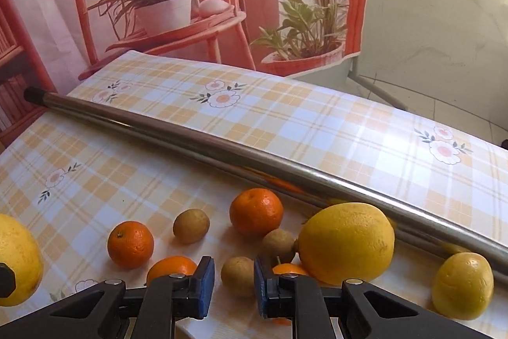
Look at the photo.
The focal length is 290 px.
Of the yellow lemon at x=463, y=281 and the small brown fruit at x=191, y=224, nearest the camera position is the yellow lemon.
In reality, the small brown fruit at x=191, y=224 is 3.0 centimetres wide.
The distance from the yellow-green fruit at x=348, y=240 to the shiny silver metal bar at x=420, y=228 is 7.0 centimetres.
